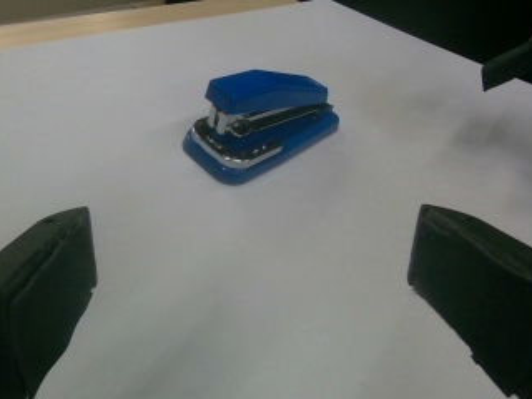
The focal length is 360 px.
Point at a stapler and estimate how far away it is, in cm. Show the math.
Location: (271, 117)
Opposite edges: (233, 75), (278, 164)
Size in pixels = sqrt((278 - 233)^2 + (164 - 75)^2) = 100 px
True size: about 6.7 cm
Depth = focal length * true size / size in pixels = 360 * 6.7 / 100 = 24.1 cm
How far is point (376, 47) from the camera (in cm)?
46.6
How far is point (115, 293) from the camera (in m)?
0.17
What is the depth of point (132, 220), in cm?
20.2
